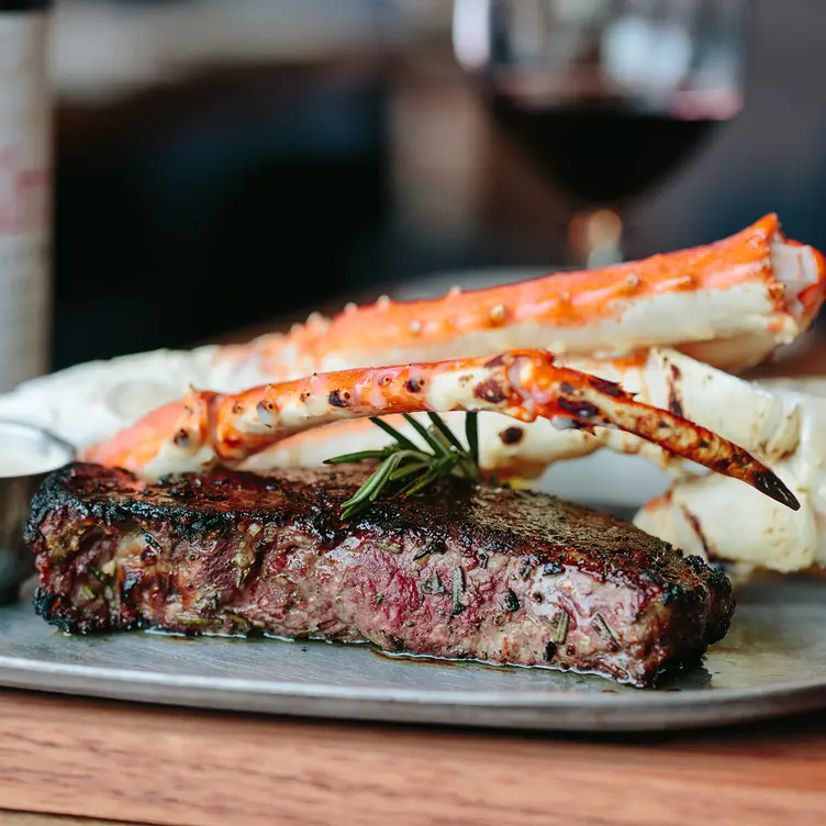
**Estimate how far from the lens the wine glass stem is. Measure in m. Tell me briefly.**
Somewhere near 0.766 meters.

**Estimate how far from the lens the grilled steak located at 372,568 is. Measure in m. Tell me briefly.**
Somewhere near 0.411 meters.

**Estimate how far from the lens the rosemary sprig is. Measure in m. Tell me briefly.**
Somewhere near 0.441 meters.

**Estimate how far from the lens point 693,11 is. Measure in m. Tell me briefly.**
Somewhere near 0.690 meters.

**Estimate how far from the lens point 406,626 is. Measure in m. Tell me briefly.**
Somewhere near 0.408 meters.

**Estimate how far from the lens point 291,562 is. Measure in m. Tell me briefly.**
Somewhere near 0.416 meters.

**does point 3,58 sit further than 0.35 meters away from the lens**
Yes

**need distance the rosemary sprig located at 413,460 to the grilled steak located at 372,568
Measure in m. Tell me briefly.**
Best guess: 0.037 meters.

